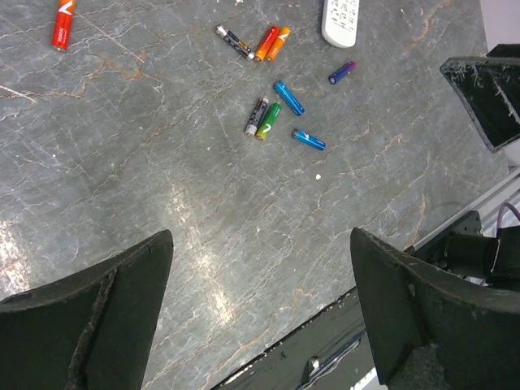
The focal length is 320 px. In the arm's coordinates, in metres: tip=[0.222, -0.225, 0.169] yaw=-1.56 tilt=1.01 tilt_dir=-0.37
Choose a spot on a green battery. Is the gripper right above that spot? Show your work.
Green battery: at (275, 109)
Going straight down, the gripper lands at: (172, 224)
Offset right in the picture ≈ 0.101 m
Offset up in the picture ≈ 0.117 m
Picture right, in the arm's axes = (cos(yaw), sin(yaw)) = (cos(-1.56), sin(-1.56)) = (0.011, -1.000)
Picture up, in the arm's axes = (-sin(yaw), cos(yaw)) = (1.000, 0.011)
Move = offset right * picture right + offset up * picture up = 0.101 * (0.011, -1.000) + 0.117 * (1.000, 0.011) = (0.118, -0.100) m
New position = tip + move = (0.222, -0.225) + (0.118, -0.100) = (0.340, -0.325) m
Distance to move = sqrt(0.118^2 + (-0.100)^2) = 0.155 m
Lined up (within 0.02 m)? 0.155 >= 0.02, so no
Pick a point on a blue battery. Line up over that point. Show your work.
Blue battery: at (280, 88)
Going straight down, the gripper lands at: (172, 224)
Offset right in the picture ≈ 0.110 m
Offset up in the picture ≈ 0.140 m
Picture right, in the arm's axes = (cos(yaw), sin(yaw)) = (cos(-1.56), sin(-1.56)) = (0.011, -1.000)
Picture up, in the arm's axes = (-sin(yaw), cos(yaw)) = (1.000, 0.011)
Move = offset right * picture right + offset up * picture up = 0.110 * (0.011, -1.000) + 0.140 * (1.000, 0.011) = (0.141, -0.108) m
New position = tip + move = (0.222, -0.225) + (0.141, -0.108) = (0.363, -0.333) m
Distance to move = sqrt(0.141^2 + (-0.108)^2) = 0.178 m
Already lined up (within 0.02 m)? 0.178 >= 0.02, so no
